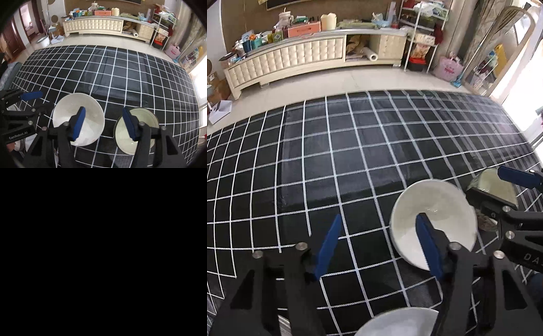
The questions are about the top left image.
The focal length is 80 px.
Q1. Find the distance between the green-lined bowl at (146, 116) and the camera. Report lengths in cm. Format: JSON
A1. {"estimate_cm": 15.0}

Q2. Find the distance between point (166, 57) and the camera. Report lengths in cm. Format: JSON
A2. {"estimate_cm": 103.4}

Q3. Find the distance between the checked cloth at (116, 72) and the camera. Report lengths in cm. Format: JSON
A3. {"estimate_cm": 25.9}

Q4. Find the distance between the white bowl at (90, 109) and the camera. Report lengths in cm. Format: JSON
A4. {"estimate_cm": 17.0}

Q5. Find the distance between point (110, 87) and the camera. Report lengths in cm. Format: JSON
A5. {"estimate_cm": 23.1}

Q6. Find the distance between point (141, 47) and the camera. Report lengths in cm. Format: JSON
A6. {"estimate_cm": 108.9}

